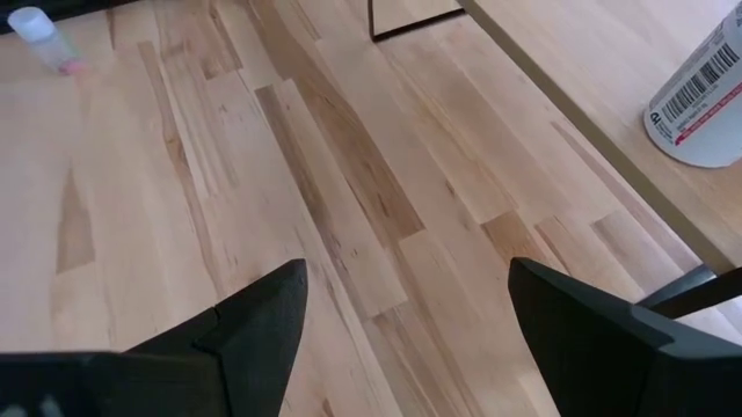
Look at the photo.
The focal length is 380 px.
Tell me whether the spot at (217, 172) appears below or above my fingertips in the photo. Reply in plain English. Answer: The spot at (217, 172) appears above the fingertips in the photo.
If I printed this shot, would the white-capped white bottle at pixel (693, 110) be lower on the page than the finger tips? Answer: No.
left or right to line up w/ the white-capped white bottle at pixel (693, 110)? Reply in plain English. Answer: To grasp the white-capped white bottle at pixel (693, 110), the jaws have to slide right.
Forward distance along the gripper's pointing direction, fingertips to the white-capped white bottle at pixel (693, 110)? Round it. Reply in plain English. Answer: The axial distance from the jaws to the white-capped white bottle at pixel (693, 110) is 3 inches.
